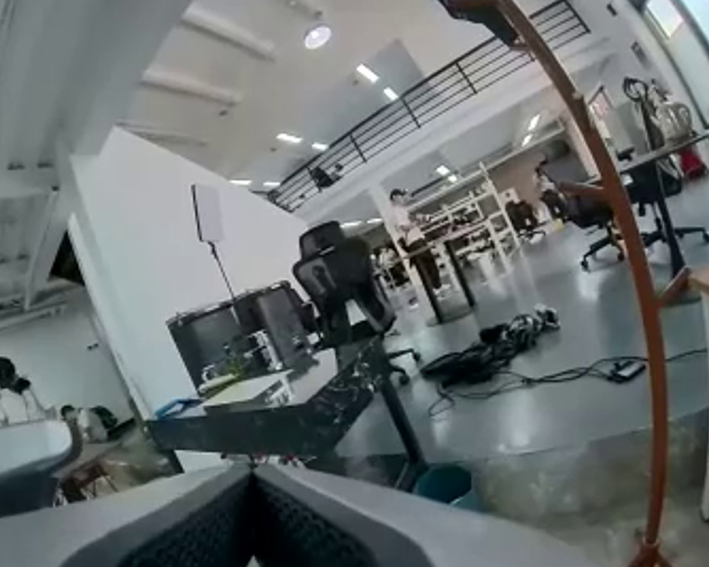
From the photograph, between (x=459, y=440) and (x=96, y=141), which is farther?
(x=96, y=141)

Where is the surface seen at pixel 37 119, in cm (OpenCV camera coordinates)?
(-196.7, -118.1, 133.2)

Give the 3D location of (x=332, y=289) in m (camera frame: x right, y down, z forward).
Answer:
(-0.141, 0.040, 2.107)

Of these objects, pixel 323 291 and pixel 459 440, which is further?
pixel 323 291

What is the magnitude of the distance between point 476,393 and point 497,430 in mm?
366

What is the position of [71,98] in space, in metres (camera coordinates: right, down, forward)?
(-1.704, -1.281, 1.399)

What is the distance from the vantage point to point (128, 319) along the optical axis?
1.615m

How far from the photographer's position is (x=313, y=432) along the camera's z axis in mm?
743

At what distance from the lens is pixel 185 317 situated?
2.124 meters

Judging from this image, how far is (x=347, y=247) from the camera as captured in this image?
2.067m

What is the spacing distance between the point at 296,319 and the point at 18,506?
10.874 feet

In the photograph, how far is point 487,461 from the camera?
109.6 centimetres

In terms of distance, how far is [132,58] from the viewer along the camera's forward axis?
4.195 ft

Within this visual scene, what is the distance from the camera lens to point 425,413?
63.88 inches

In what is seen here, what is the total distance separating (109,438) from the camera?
3326 mm

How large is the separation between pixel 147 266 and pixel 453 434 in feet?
6.739

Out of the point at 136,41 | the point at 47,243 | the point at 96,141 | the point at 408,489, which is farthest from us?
the point at 47,243

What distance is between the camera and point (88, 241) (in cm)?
164.9

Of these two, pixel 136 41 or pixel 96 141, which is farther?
pixel 96 141

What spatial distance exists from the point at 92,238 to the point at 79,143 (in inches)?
26.95

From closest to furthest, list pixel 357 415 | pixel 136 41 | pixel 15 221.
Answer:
pixel 357 415 < pixel 136 41 < pixel 15 221

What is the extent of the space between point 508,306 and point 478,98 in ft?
14.915

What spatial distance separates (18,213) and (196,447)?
288.5cm
